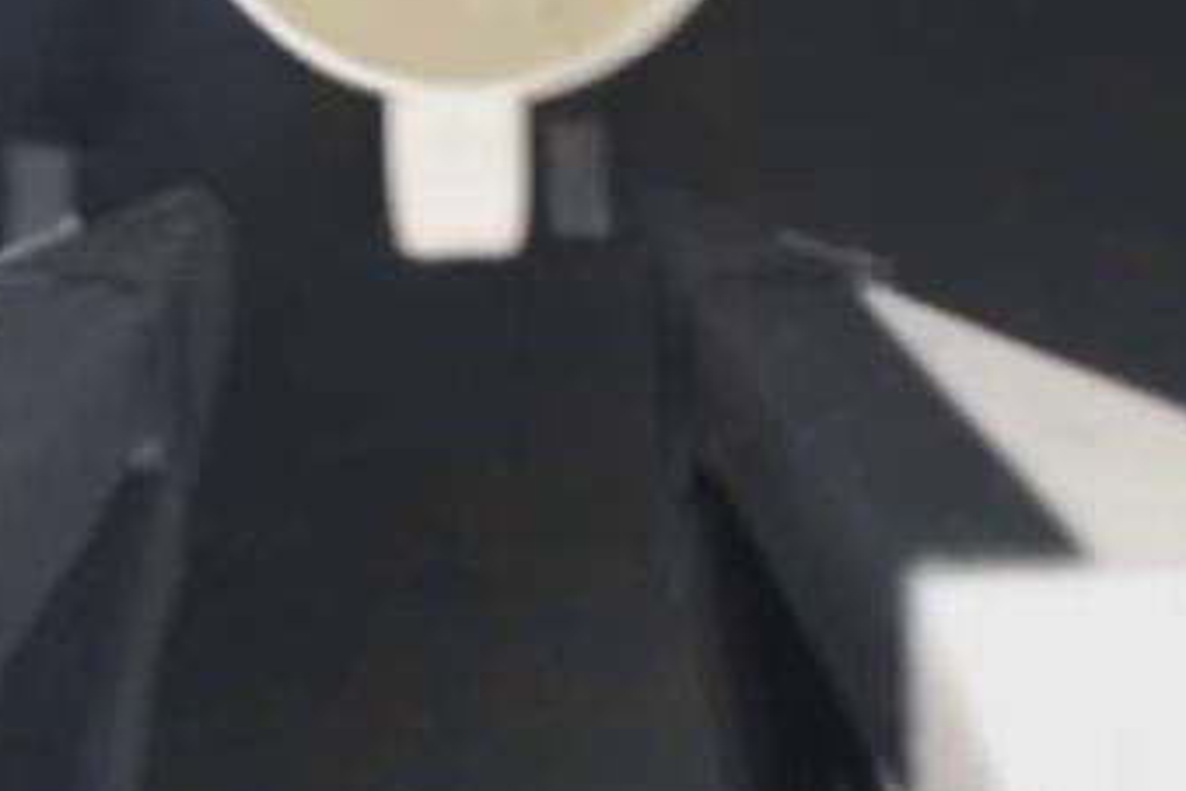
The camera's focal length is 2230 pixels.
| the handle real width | 0.8 inches |
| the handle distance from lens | 11.8 inches |
